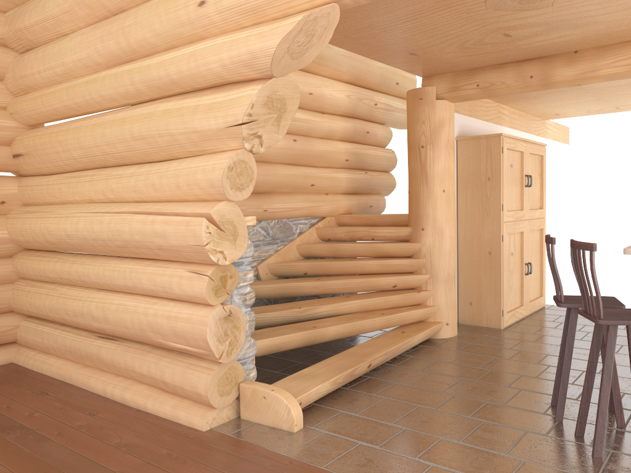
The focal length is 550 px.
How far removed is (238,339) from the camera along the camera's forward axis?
13.1ft

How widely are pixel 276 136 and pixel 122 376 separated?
96.4 inches

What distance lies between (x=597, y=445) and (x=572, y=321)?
0.87 metres

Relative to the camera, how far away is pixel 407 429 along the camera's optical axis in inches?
151

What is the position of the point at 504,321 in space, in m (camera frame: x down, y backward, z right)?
(1.05, -6.79, 2.36)

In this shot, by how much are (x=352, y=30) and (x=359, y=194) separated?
3172 mm

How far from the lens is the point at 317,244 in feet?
21.5

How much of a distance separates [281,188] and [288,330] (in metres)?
1.92

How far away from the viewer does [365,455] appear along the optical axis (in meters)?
3.44

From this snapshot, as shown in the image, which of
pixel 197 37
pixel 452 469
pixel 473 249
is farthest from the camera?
pixel 473 249

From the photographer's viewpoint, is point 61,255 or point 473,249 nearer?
point 61,255

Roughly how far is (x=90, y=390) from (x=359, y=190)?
422 cm

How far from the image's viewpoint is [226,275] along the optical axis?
396 cm

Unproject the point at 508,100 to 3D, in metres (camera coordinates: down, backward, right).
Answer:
(-1.97, -7.89, 2.78)

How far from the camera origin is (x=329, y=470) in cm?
325

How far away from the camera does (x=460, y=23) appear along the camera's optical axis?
447 cm

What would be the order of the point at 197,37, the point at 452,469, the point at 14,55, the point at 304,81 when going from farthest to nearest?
the point at 304,81 > the point at 14,55 > the point at 197,37 > the point at 452,469

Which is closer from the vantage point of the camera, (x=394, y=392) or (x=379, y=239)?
(x=394, y=392)

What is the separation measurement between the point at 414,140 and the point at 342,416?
11.5 ft

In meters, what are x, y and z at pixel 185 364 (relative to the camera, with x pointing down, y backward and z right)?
(0.96, -4.10, -0.98)

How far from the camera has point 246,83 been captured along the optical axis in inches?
146

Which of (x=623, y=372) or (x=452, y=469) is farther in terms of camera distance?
(x=623, y=372)

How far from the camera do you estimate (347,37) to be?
478cm
